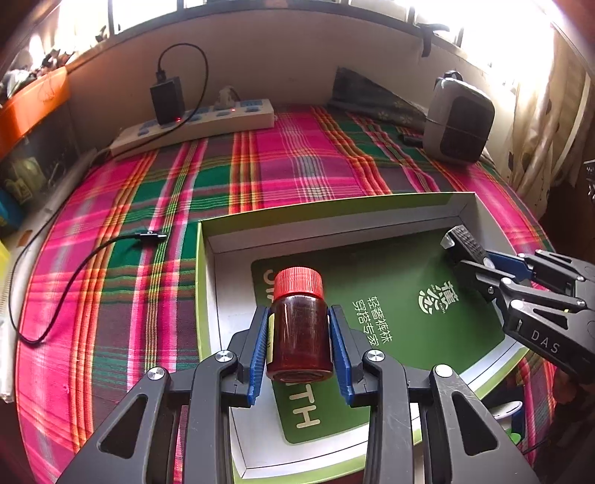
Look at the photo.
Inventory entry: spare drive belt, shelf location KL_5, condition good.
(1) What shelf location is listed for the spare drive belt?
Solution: The spare drive belt is listed at shelf location KL_5.
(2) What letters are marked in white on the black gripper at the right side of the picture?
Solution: DAS
(3) How far is the green-lined box at 208,282 from where the picture was taken?
Solution: 127 millimeters
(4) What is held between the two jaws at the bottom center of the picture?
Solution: It is a small dark bottle with a cap.
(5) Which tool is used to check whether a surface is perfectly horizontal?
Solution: A spirit level
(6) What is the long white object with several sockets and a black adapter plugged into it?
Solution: A power strip
(7) What is the distance between the camera and the plaid cloth at 297,167?
Solution: 223 millimeters
(8) What distance is pixel 311,245 from the camera at?
Solution: 163 millimeters
